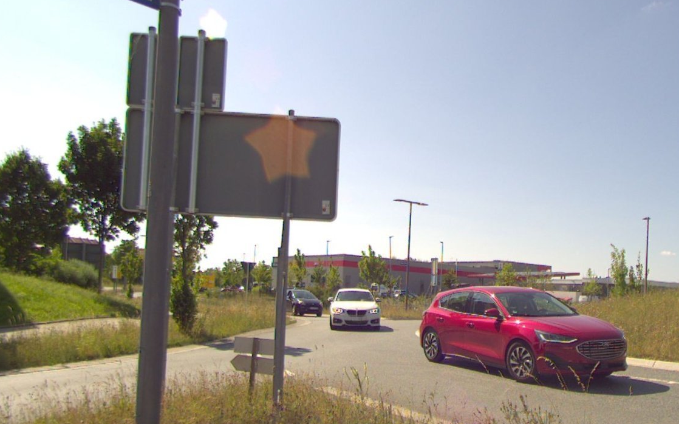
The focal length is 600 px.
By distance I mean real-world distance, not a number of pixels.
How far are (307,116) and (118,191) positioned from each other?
1.78 meters

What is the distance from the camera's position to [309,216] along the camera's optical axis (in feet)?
17.7

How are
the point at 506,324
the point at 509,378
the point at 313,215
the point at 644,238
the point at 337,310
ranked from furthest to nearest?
the point at 644,238, the point at 337,310, the point at 506,324, the point at 509,378, the point at 313,215

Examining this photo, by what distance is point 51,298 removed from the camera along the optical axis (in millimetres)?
20532

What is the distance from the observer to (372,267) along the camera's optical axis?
68.3 metres

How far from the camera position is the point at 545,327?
28.7 feet

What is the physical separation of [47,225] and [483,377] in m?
43.4

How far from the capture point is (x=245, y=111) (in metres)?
5.60

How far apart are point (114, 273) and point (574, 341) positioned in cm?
7724

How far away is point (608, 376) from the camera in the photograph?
350 inches

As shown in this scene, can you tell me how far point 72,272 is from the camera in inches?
1461

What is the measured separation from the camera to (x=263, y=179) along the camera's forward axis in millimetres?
5486

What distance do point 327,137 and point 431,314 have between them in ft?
21.4

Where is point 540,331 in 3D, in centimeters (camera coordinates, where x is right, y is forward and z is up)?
(309, 884, -176)

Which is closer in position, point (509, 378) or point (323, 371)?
point (509, 378)

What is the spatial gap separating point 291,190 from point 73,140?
2512cm

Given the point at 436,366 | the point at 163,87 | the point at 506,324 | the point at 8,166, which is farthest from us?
the point at 8,166

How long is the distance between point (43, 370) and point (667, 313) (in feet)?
46.1

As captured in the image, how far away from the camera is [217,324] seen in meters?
17.1

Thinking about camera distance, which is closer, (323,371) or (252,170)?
(252,170)

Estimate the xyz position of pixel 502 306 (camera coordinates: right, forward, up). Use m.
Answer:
(3.10, 11.00, -1.71)

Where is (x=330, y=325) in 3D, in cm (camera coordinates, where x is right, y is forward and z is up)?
(-29, 2030, -373)

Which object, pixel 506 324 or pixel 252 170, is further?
pixel 506 324
